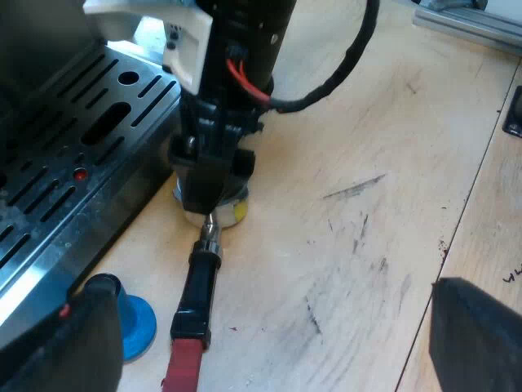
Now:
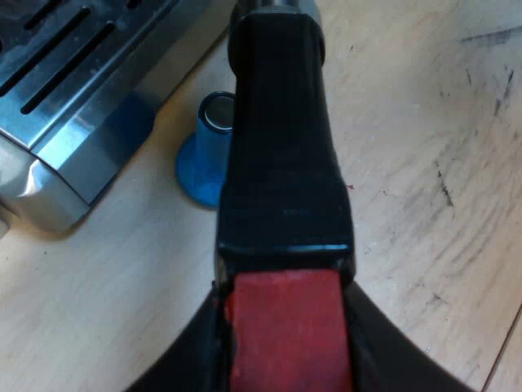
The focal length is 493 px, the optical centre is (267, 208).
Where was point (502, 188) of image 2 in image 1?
[363, 312]
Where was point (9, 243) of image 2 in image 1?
out of view
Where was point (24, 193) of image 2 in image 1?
out of view
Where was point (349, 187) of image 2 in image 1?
[232, 329]
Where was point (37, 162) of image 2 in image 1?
out of view
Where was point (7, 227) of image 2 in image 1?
out of view
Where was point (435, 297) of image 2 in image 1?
out of view
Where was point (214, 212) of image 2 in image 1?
[119, 367]
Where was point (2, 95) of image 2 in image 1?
out of view
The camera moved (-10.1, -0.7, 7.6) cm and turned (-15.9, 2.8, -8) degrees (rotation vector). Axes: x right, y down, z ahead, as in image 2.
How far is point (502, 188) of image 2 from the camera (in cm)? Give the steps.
Match in image 1: (363, 312)
Lens distortion: small
With the camera's turn undone = (363, 312) rotated by (15.9, -2.8, 8) degrees = (331, 184)
Shift in x = 331 - 502 = -171 px
Pixels from centre = 331 - 267 = 64 px
Depth = (focal length * move right - pixels from centre * move ahead) / shift = (493 * (-10.1) - 64 * 7.6) / (-171) = (-4979.3 - 486.4) / (-171) = -5465.7 / (-171) = 32.0 cm
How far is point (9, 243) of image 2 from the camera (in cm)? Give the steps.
Match in image 1: out of view, so can't triangulate
Estimated depth ~ 27.0 cm
